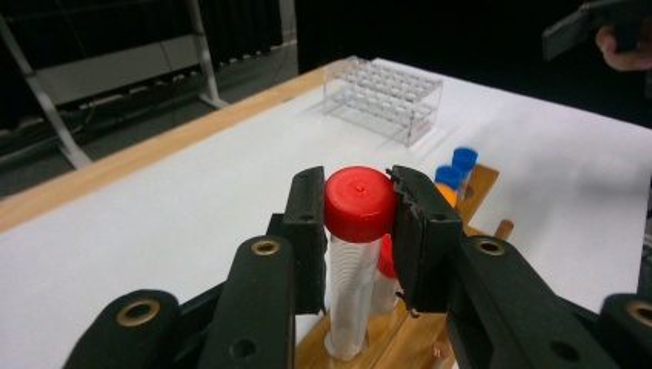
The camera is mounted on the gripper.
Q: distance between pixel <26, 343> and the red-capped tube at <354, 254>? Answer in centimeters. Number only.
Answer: 29.7
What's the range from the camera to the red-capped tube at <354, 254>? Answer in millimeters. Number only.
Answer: 97
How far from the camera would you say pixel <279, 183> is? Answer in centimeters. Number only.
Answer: 40.3
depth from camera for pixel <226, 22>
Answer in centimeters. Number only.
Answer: 231.8
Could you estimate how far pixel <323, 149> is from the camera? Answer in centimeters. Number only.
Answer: 45.8
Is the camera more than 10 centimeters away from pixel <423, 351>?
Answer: yep
